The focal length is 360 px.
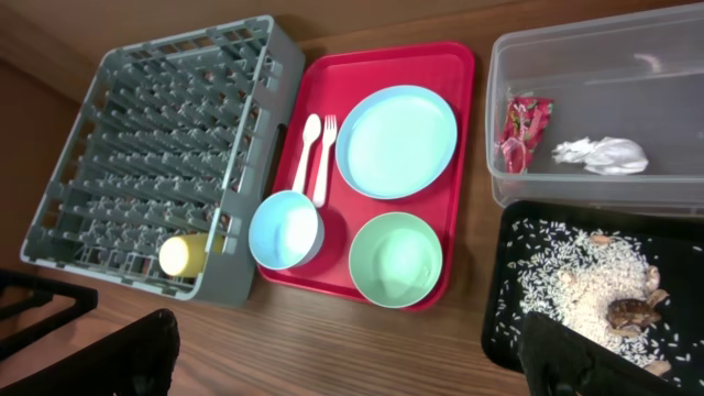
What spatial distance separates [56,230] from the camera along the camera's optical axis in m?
0.717

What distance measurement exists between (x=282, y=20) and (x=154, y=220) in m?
0.444

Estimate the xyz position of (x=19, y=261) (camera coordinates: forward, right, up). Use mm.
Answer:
(797, -742, -144)

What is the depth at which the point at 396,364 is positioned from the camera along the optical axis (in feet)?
1.475

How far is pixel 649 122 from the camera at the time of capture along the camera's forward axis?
1.373 feet

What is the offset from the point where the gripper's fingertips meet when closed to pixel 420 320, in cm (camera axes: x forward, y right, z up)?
(36.0, 9.2, -12.3)

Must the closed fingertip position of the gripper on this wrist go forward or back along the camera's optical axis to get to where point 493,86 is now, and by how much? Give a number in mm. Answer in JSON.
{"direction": "forward", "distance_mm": 309}

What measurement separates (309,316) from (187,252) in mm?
197

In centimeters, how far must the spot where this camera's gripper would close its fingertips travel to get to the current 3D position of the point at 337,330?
42.6

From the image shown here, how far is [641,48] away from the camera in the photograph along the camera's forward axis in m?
0.399

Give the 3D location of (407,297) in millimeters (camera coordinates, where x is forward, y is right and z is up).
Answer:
(453, 75, -127)

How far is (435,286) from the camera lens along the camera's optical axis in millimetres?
452

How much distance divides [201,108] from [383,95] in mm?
369

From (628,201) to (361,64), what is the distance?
0.439 metres

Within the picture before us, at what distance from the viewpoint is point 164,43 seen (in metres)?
0.732

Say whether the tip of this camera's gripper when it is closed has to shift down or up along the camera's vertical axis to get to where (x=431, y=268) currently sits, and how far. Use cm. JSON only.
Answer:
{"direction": "down", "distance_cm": 5.7}

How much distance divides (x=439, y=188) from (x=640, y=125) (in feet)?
0.806

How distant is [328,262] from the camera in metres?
0.528

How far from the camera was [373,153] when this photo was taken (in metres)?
0.553

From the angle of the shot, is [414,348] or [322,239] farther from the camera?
[322,239]

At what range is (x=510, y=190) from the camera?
16.23 inches

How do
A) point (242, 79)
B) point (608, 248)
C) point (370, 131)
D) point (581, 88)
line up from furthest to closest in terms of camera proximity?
1. point (242, 79)
2. point (370, 131)
3. point (581, 88)
4. point (608, 248)

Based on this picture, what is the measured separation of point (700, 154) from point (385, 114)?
381mm

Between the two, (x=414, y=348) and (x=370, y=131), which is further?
(x=370, y=131)

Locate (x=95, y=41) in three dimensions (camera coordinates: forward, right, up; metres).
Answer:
(0.820, -0.588, 0.362)

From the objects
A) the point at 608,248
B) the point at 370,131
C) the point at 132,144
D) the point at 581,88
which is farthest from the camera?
the point at 132,144

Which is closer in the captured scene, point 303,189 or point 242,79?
point 303,189
